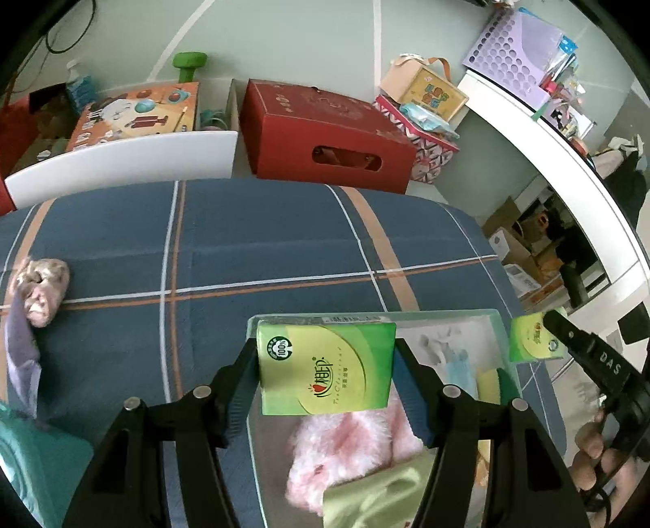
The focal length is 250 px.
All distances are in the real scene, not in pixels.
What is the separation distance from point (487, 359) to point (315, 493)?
24.7 centimetres

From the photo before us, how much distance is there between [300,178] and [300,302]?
0.855 feet

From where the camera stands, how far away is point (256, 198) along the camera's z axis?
263 mm

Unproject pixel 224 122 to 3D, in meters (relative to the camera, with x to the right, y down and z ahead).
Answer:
(-0.186, -0.291, 0.371)

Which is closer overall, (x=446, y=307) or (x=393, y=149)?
(x=446, y=307)

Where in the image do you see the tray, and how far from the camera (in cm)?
(447, 314), 22.9 cm

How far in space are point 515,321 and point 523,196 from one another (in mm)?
1683

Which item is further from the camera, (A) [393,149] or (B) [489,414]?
(A) [393,149]

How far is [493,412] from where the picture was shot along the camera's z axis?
0.062 metres

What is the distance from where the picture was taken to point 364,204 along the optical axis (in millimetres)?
325

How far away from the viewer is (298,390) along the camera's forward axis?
0.336 ft

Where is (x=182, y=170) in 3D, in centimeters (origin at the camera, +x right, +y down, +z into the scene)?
(-18.4, -14.1, 26.6)

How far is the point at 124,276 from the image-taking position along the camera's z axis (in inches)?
6.40

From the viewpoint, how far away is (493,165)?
93.5 centimetres

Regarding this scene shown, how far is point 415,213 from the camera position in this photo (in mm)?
361

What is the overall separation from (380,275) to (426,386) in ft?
0.621

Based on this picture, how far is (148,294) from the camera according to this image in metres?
0.165

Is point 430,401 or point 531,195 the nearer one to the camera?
point 430,401
